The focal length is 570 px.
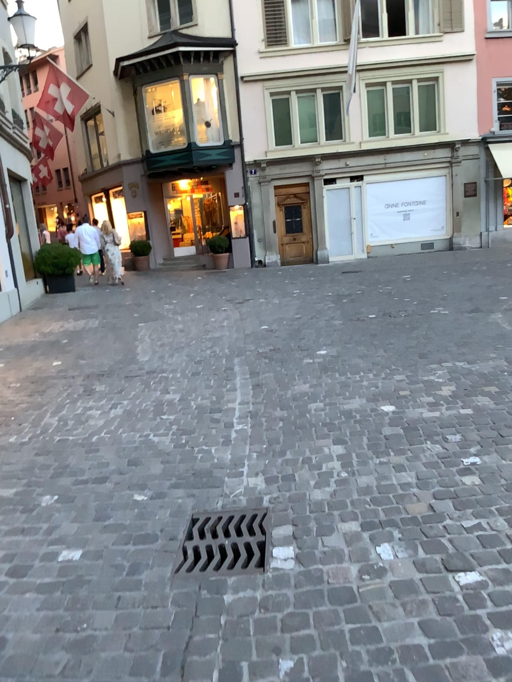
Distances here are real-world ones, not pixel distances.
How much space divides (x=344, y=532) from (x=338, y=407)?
1592 millimetres

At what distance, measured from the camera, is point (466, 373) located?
14.0 ft

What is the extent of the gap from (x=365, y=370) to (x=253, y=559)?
2.64m

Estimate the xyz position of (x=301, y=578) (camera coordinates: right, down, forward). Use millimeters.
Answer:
(174, 915, 2127)

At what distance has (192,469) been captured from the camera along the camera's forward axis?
3.21m

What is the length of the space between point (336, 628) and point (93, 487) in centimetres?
163

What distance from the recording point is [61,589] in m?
2.17

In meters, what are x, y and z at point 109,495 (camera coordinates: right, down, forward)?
(-0.75, 0.83, 2.92)

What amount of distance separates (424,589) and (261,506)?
3.13 feet

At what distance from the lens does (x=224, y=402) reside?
14.1ft

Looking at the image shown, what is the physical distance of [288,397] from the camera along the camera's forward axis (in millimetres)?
4289

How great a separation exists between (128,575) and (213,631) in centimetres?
50

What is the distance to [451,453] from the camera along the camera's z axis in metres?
3.02

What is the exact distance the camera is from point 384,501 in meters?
2.62

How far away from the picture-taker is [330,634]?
1.82 meters

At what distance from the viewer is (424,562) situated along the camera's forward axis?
2125mm

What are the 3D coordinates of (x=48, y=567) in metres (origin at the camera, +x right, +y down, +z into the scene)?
(-0.84, 0.95, 2.31)
